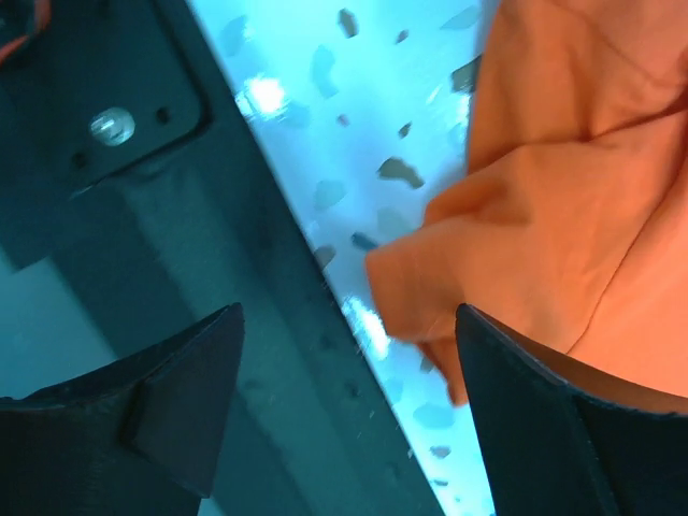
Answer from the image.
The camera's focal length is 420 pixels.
left or right of the gripper, the cloth @ (560, 235)?

right

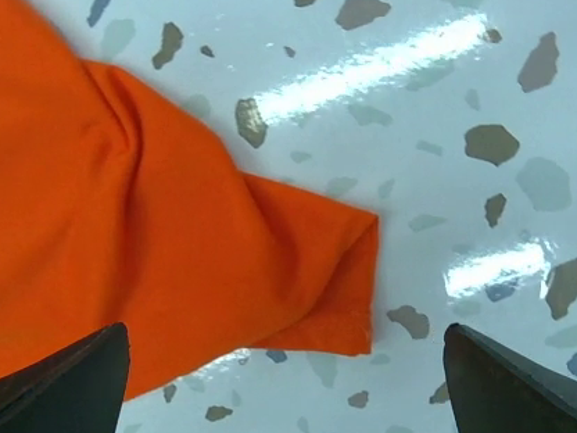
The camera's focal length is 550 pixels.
left or right of the gripper, the cloth @ (31, 201)?

left

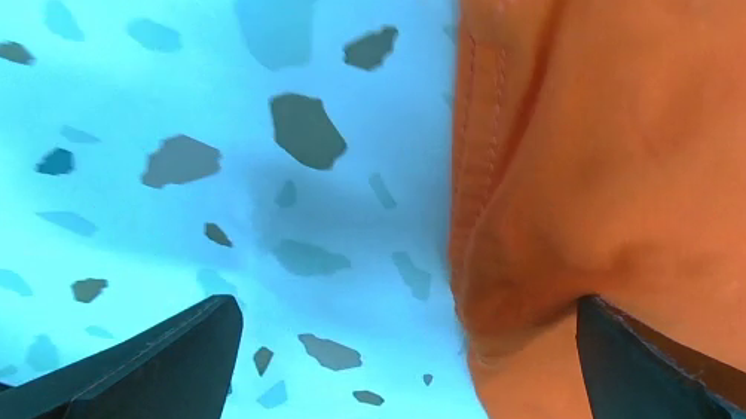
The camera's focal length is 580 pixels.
left or right of the gripper, the orange shirt @ (681, 100)?

right

